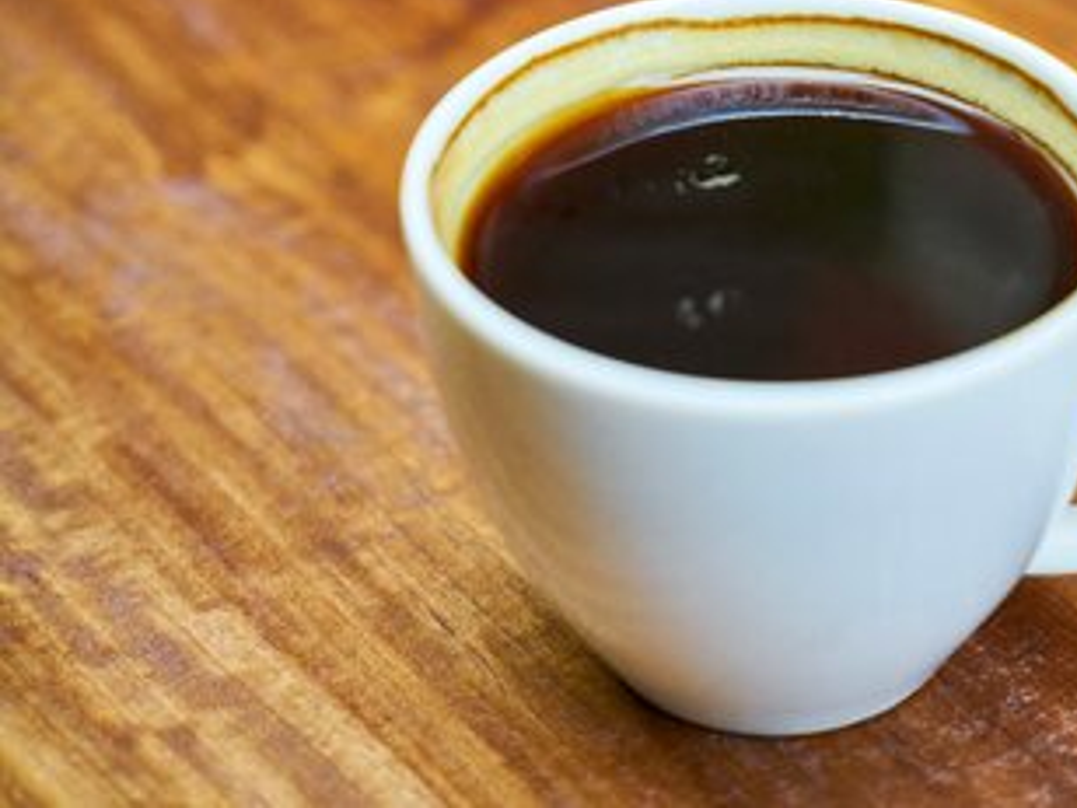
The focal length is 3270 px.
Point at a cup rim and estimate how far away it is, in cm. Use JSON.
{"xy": [771, 393], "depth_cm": 35.4}
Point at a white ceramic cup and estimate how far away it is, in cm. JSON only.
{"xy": [844, 466], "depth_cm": 35.8}
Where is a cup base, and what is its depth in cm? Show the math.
Position in the image: (785, 718)
Edges: (645, 701), (928, 680)
Span in pixels = sqrt((928 - 645)^2 + (701 - 680)^2) = 284 px
True span: about 3.5 cm
Distance from the camera = focal length * true span / span in pixels = 3270 * 3.5 / 284 = 40.3 cm
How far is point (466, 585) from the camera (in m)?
0.42
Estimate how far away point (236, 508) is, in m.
0.43
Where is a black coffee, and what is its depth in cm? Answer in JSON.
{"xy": [778, 229], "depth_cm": 40.0}
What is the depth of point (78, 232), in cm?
48.3
